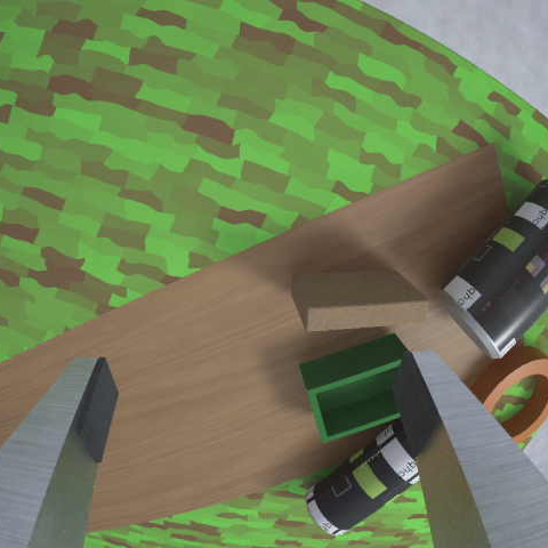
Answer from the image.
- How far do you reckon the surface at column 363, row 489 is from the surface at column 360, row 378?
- 0.106 meters.
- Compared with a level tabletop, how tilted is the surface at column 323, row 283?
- 90°.
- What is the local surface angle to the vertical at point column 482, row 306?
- 43°.
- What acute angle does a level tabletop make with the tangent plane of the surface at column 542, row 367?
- 0°.
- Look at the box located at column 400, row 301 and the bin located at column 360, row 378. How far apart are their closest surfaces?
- 0.036 meters.
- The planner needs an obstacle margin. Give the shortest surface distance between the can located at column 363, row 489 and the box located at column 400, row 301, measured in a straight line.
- 0.099 meters.
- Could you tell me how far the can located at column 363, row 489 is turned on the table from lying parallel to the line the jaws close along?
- 47°.
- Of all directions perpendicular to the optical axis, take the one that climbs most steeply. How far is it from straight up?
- 69°.
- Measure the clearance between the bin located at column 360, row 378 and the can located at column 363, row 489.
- 0.011 meters.
